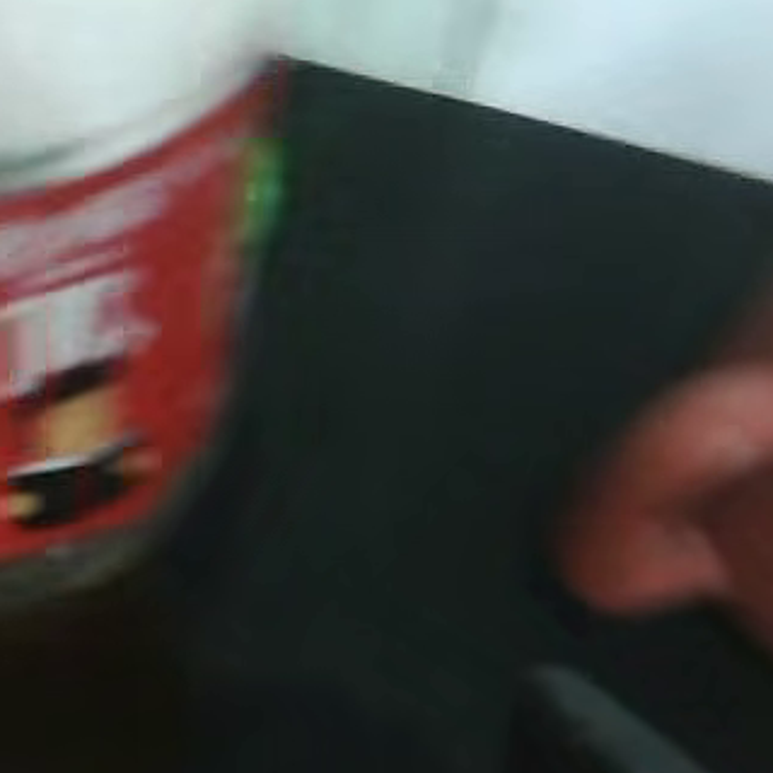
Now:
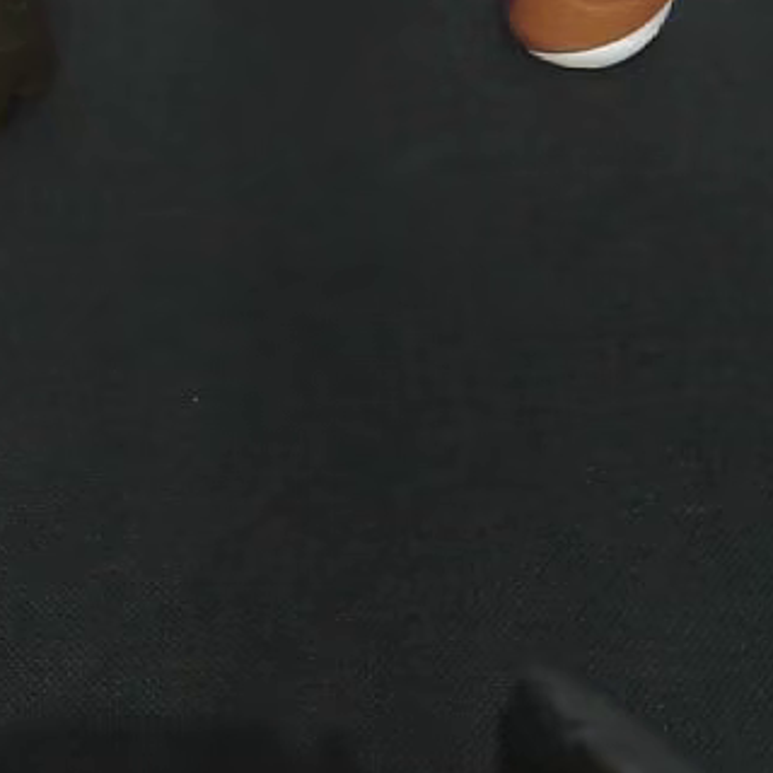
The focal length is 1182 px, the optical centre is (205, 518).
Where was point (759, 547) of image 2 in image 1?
out of view
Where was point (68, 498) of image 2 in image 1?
out of view
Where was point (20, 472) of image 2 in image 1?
out of view
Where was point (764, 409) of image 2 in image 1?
out of view
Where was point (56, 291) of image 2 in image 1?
out of view
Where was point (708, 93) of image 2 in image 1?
out of view
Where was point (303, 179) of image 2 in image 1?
out of view
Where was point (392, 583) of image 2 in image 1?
out of view
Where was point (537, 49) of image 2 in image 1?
out of view
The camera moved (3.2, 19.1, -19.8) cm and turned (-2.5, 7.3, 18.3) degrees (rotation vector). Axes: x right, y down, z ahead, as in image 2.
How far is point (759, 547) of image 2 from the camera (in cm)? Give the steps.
Same point in image 1: out of view, so can't triangulate
Depth by eye: about 28.9 cm
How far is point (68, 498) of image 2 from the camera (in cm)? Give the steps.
Same point in image 1: out of view, so can't triangulate
Depth by eye: about 30.7 cm
